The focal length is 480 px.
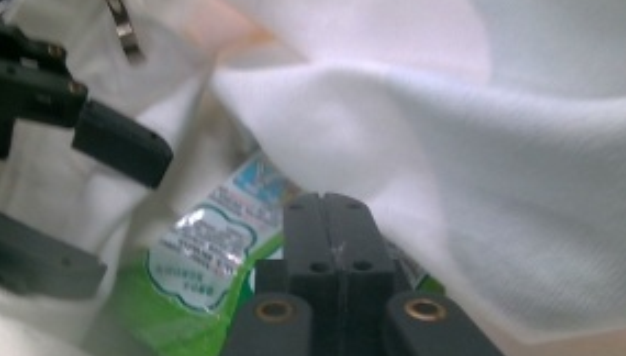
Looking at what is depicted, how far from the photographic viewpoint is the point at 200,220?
0.622 feet

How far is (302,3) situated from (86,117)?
0.335ft

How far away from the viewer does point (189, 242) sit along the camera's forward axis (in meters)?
0.182

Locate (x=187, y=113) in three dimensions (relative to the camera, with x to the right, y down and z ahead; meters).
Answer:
(-0.061, -0.031, 0.230)

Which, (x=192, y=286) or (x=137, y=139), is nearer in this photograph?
(x=192, y=286)

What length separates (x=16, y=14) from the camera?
0.209 metres

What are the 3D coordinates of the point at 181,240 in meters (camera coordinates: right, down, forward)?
(-0.052, 0.025, 0.184)

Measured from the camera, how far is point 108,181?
8.10 inches

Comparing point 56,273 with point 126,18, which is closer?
point 56,273

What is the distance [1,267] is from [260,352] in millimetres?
126

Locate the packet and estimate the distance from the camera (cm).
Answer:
(200, 262), 17.6 cm

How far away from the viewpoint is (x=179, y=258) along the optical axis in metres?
0.179

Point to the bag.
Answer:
[519,163]

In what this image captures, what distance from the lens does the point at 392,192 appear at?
154mm

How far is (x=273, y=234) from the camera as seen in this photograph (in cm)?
18.3

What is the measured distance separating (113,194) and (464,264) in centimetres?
14.6

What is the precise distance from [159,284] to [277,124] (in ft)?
0.252

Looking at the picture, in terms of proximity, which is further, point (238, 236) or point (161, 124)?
point (161, 124)

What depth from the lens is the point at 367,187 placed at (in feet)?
0.527
